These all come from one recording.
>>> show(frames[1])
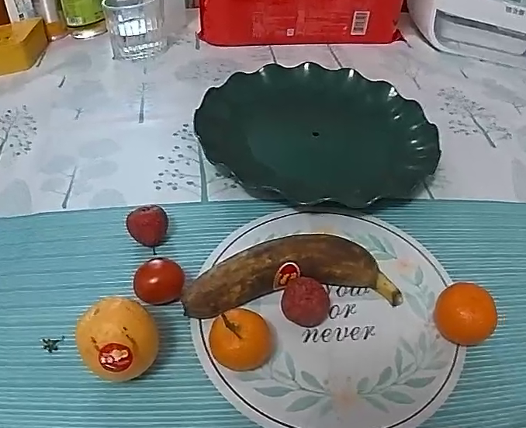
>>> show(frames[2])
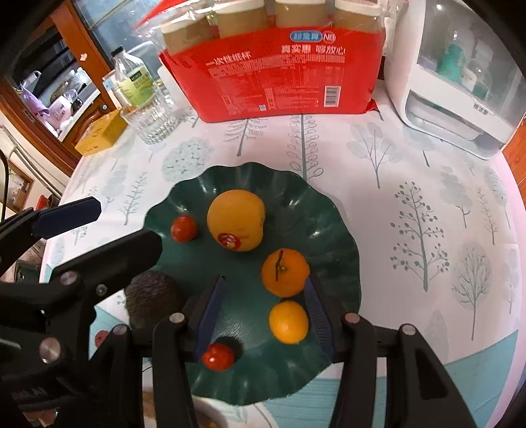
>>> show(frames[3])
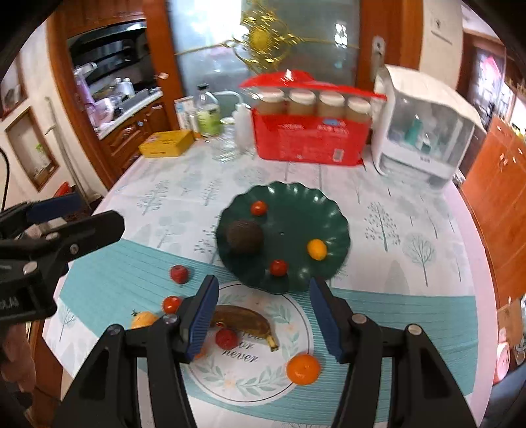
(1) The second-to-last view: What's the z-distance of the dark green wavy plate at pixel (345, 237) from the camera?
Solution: Around 6.6 inches
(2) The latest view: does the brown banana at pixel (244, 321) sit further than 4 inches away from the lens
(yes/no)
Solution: Yes
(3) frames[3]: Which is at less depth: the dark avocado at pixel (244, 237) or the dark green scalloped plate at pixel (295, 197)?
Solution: The dark avocado
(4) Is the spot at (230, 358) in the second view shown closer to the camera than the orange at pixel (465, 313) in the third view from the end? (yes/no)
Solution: Yes
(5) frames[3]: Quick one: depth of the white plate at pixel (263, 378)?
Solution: Around 9.1 inches
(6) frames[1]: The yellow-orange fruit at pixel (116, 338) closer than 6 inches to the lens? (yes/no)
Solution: No
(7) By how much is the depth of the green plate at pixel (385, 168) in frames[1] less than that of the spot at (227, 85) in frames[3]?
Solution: 4.4 inches
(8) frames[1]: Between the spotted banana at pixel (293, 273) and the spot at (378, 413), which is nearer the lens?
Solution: The spot at (378, 413)
